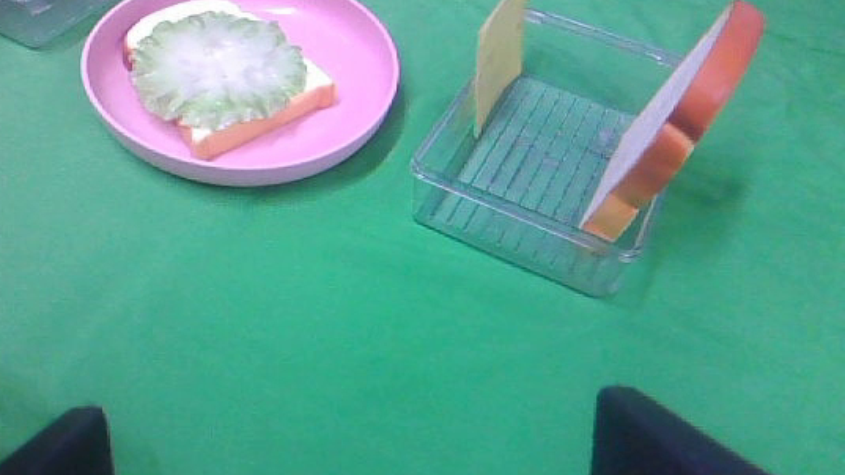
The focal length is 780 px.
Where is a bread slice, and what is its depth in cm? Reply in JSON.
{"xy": [206, 142], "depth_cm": 48.0}
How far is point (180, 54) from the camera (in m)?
0.515
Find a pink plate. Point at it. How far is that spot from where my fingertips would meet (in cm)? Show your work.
Where the fingertips would meet: pixel (342, 450), depth ≈ 12.0 cm
Pink plate: pixel (335, 30), depth ≈ 57.4 cm
Forward = object depth − fingertip depth = 57.4 − 12.0 = 45.4 cm
Right of the fingertips ≈ -0.4 cm
Down from the fingertips ≈ -18.9 cm
Straight-line distance = √(forward² + right² + down²) = √(45.4² + (-0.4)² + (-18.9)²) = 49.2 cm
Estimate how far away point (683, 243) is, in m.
0.479
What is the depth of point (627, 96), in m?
0.566
